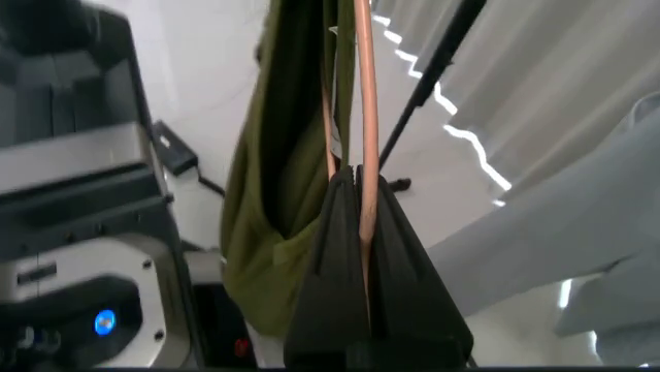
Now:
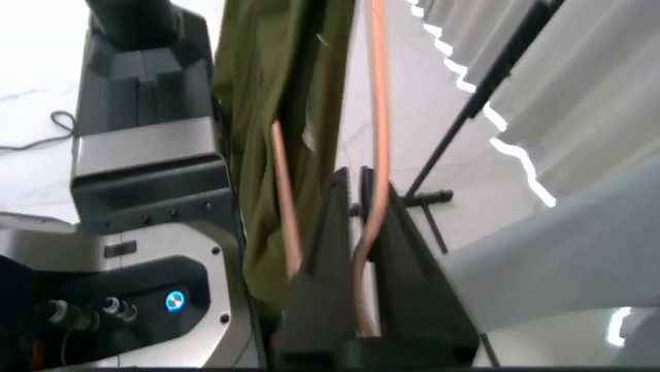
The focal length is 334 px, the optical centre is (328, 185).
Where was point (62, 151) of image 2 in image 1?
out of view
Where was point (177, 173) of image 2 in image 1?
[101, 184]
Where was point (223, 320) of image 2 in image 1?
[157, 338]
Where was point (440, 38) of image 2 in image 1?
[389, 28]
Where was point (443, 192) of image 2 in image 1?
[402, 181]
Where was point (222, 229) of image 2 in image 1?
[154, 240]
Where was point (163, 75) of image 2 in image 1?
[80, 81]
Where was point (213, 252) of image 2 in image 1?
[145, 266]
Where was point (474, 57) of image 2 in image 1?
[422, 46]
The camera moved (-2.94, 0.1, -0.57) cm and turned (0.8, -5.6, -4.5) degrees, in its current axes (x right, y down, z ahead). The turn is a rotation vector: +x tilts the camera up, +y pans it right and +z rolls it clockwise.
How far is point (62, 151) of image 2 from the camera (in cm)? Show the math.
In image 1: out of view, so can't triangulate
Depth ≈ 107.0 cm
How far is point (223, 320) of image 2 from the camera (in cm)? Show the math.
In image 1: (157, 338)
Lens distortion: small
With the camera's turn undone = (157, 338) rotated by (-0.8, 5.6, 4.5) degrees = (184, 324)
Shift in x = 184 − 223 = -39 px
Pixels from centre = 184 − 328 = -144 px
Depth = (focal length × move right − pixels from centre × move ahead) / shift = (334 × (-2.94) − (-144) × (-0.57)) / (-39) = (-981.96 − 82.08) / (-39) = -1064.04 / (-39) = 27.3 cm
